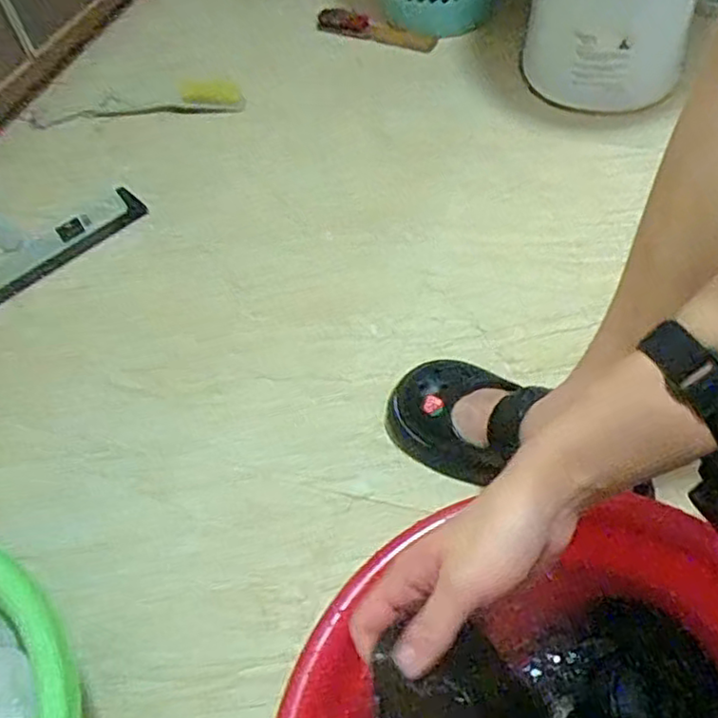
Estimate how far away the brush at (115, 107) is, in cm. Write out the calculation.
Opposite edges: (26, 112), (243, 94)
True size across the view: about 32.2 cm
Size in the image = sqrt((243 - 26)^2 + (112 - 94)^2) = 218 px
Focal length: about 670 px
Distance from the camera = focal length * true size / size in the image = 670 * 32.2 / 218 = 99.0 cm
